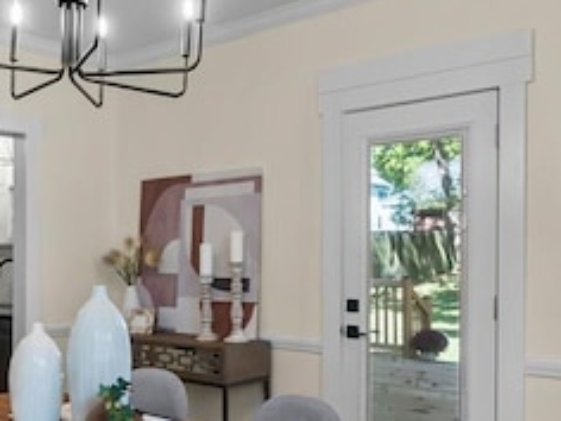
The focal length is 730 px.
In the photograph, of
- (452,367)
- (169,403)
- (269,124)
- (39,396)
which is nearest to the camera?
(39,396)

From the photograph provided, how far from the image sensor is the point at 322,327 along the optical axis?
3.79 meters

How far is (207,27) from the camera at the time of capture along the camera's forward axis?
169 inches

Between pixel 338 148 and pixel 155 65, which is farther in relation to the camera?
pixel 155 65

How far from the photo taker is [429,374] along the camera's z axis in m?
3.49

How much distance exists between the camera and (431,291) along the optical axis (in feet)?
11.5

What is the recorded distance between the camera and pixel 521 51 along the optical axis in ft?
10.9

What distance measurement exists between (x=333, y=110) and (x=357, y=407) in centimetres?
150

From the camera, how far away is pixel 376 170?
146 inches

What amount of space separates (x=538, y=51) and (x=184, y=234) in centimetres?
211

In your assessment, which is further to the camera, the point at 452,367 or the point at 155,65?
the point at 155,65

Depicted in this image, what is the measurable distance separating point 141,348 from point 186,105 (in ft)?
4.84

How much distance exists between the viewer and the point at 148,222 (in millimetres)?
4528

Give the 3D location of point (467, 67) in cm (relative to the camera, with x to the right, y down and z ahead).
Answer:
(80, -62, 344)

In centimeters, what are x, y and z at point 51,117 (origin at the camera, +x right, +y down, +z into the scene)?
(-142, -56, 442)

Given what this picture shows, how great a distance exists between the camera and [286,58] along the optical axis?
159 inches

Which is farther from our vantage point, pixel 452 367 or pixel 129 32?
pixel 129 32

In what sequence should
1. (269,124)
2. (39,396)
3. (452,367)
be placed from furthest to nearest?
(269,124), (452,367), (39,396)

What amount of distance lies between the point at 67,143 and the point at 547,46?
2.74m

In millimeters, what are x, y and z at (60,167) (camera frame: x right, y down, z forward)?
(-1378, -262, 4460)

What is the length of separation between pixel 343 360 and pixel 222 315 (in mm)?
780

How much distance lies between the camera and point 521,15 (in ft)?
10.9

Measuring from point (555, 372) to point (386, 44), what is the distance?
169cm
